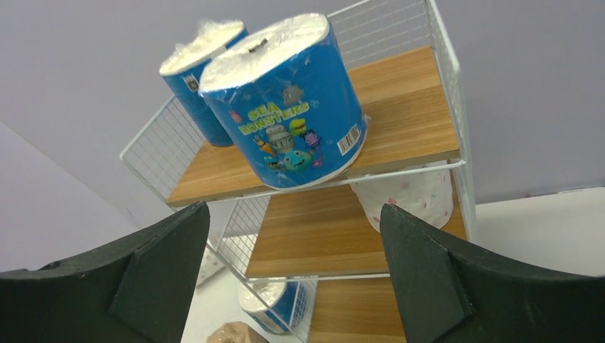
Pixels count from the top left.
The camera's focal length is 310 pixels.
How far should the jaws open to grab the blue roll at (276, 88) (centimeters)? 9.8 centimeters, roughly.
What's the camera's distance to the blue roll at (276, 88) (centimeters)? The camera is 19.9 centimeters from the blue roll at (276, 88).
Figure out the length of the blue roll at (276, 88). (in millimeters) It's 137 millimeters long.
